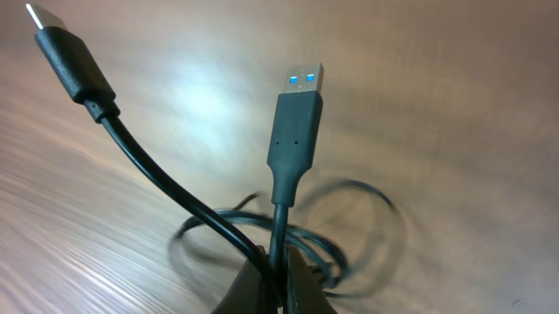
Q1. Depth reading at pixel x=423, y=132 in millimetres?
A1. 298 millimeters

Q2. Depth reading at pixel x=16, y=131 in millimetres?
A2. 440 millimeters

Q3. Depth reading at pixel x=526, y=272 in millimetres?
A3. 264 millimeters

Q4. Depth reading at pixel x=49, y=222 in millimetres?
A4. 407 millimeters

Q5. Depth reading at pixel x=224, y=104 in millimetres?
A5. 358 millimeters

